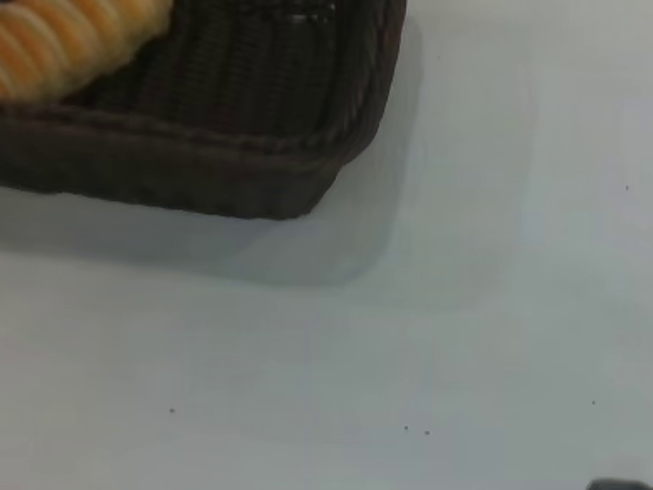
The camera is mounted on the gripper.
1. distance from camera to pixel <391, 453>?
(A) 17.7 inches (B) 11.8 inches
(A)
2. From the camera, how far is the basket at <281, 143>?
(A) 40.8 inches (B) 26.3 inches (C) 63.1 inches (D) 17.0 inches
(D)
3. Tell which is farther away: pixel <282, 146> or pixel <123, 69>.
(A) pixel <282, 146> (B) pixel <123, 69>
(B)
